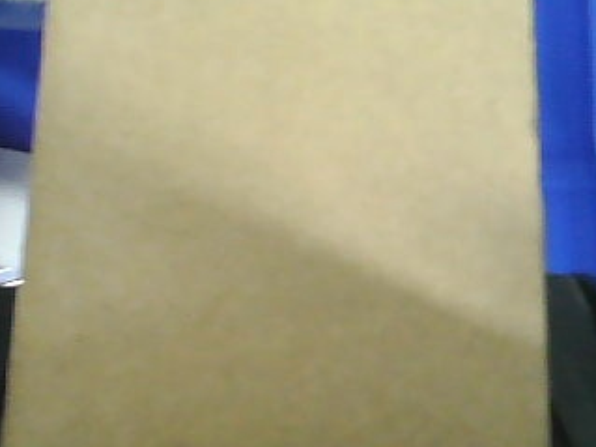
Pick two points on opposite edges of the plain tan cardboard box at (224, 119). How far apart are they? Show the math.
Physical size ≈ 5.0 cm
Edge pixels: (40, 119), (537, 119)
Size in the image = 537 − 40 = 497 px
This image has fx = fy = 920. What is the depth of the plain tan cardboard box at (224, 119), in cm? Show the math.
Depth = focal length × physical size / size in the image = 920 × 5.0 / 497 = 9.3 cm
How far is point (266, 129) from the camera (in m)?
0.093
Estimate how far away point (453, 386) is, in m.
0.086
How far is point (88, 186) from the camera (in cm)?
9.3
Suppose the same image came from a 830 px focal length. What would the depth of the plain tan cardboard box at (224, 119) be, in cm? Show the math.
Depth = focal length × physical size / size in the image = 830 × 5.0 / 497 = 8.4 cm
